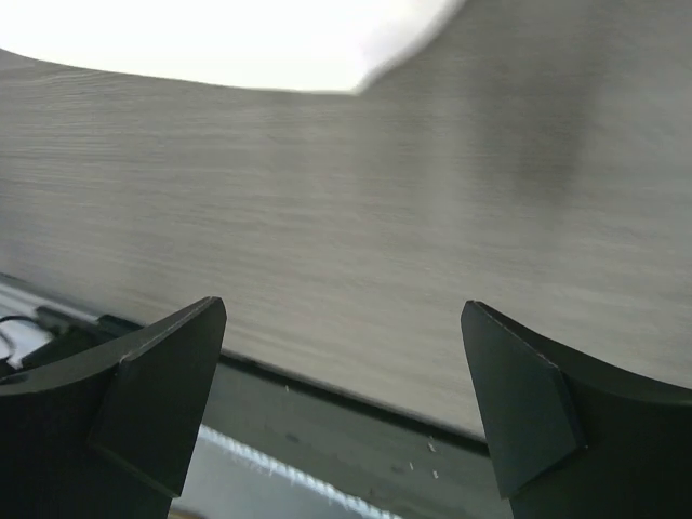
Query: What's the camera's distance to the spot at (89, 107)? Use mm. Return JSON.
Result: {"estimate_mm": 303}
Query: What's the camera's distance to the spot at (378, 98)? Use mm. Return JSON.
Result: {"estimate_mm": 196}
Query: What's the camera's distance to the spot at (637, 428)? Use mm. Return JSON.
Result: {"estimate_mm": 60}
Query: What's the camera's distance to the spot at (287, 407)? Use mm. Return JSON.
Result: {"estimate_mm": 355}
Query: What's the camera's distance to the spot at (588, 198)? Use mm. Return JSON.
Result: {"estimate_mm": 173}
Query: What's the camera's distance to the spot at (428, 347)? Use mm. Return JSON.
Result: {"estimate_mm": 252}
